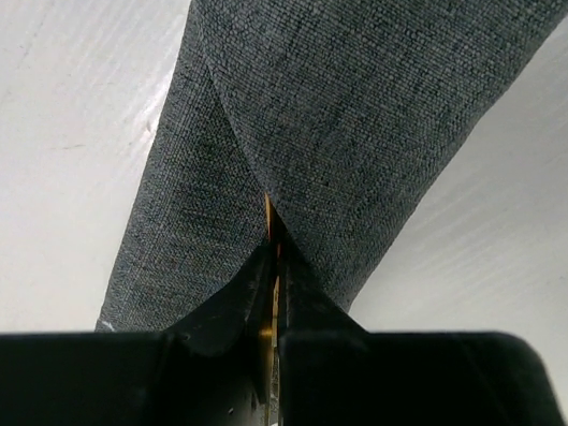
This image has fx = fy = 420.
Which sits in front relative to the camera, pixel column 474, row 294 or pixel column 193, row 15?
pixel column 193, row 15
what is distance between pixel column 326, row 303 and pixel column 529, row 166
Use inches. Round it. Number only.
3
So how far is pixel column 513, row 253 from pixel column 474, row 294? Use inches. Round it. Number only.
1
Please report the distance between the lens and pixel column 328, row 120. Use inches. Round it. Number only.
5
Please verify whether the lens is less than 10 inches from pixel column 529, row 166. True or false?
true
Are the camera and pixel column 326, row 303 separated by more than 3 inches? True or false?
true
